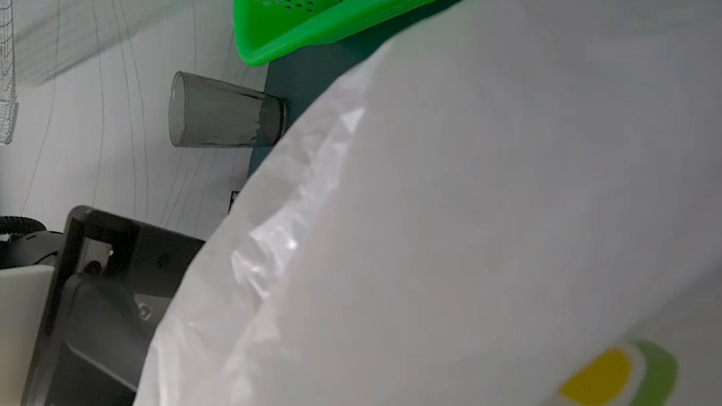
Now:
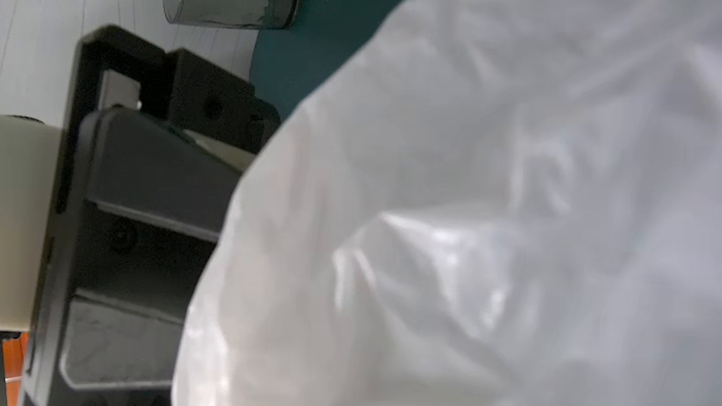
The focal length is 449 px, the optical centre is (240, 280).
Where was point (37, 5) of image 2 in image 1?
[63, 138]
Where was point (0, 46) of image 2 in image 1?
[30, 172]
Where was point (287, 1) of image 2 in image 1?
[275, 123]
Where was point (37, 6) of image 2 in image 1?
[63, 139]
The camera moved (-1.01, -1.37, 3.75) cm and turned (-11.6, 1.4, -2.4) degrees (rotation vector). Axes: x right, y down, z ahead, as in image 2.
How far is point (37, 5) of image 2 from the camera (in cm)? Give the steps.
In image 1: (63, 138)
Lens distortion: small, but non-square pixels can throw off triangulation
Depth by eye ~ 55.1 cm
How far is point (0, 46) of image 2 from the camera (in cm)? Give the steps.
In image 1: (30, 172)
Lens distortion: small, but non-square pixels can throw off triangulation
Depth by eye ~ 56.8 cm
